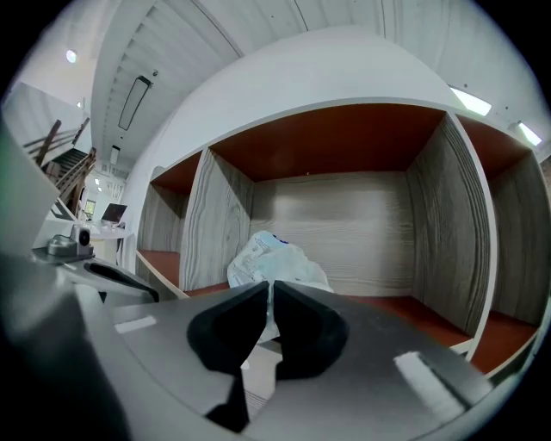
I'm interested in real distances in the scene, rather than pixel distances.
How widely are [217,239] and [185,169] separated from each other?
0.557ft

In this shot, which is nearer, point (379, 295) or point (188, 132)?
point (379, 295)

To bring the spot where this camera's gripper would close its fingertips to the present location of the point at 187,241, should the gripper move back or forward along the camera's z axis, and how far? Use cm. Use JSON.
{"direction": "forward", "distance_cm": 3.7}

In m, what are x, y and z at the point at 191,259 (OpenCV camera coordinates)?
(-0.108, 0.052, 0.147)

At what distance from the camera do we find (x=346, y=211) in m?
0.194

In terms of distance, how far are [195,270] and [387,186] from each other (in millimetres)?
315

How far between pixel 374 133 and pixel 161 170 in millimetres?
520

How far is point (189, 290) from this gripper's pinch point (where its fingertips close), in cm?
11.6

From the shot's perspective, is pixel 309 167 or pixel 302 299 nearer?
pixel 302 299

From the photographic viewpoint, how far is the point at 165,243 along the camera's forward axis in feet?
1.111

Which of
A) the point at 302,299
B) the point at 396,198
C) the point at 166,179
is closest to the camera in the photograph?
the point at 302,299

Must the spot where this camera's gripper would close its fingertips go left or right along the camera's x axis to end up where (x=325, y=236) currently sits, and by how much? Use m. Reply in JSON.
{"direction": "right", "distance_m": 0.088}

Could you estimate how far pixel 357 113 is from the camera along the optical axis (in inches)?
3.74

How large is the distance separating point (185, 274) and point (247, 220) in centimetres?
14.9

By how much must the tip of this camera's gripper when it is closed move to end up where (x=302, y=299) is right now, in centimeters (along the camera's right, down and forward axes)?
(2.4, -0.1, -3.1)

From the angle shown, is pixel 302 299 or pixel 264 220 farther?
pixel 264 220

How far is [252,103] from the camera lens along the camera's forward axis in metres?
0.364

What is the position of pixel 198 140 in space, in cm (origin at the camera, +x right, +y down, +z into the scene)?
(-33.9, -34.3, 47.0)

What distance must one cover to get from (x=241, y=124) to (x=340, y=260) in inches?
17.95

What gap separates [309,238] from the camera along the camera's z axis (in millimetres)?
211

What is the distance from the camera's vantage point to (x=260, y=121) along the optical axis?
0.425ft

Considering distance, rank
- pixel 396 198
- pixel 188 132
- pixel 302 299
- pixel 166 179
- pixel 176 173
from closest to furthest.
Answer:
pixel 302 299, pixel 396 198, pixel 176 173, pixel 166 179, pixel 188 132

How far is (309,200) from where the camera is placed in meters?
0.223

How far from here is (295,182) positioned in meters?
0.241

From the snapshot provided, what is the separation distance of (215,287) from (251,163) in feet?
0.669

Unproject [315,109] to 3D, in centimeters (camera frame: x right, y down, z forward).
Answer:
(3.9, -10.7, 10.3)

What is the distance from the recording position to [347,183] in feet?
0.657
